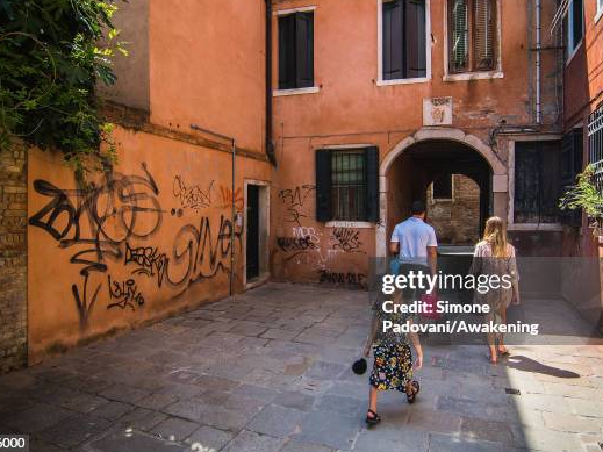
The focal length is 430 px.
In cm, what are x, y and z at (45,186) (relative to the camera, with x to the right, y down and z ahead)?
(-277, -43, 471)

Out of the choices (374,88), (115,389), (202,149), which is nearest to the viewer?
(115,389)

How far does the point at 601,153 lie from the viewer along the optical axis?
5.62 metres

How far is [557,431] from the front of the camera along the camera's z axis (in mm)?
3227

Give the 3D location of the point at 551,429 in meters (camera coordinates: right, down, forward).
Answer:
(1.88, 1.53, 3.26)

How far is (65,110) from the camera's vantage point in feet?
14.2

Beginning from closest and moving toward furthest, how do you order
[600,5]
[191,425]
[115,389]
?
[191,425] < [115,389] < [600,5]

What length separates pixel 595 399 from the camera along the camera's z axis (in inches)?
149

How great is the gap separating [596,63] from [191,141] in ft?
19.7

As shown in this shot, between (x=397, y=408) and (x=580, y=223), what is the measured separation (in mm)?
5017

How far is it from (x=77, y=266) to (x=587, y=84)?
750 cm

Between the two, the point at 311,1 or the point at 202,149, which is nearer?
the point at 202,149

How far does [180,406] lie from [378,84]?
7303 mm

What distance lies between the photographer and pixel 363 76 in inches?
353

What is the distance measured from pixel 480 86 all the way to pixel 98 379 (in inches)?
316

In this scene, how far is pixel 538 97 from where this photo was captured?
26.4ft

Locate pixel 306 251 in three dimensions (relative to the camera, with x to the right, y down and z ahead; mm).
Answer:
(101, 555, 9451)

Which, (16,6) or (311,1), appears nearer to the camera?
(16,6)

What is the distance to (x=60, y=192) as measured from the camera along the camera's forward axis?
4866 mm

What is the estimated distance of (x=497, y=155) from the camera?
8.31m

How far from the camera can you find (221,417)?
349 cm

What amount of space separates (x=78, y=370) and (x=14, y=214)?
1713 mm
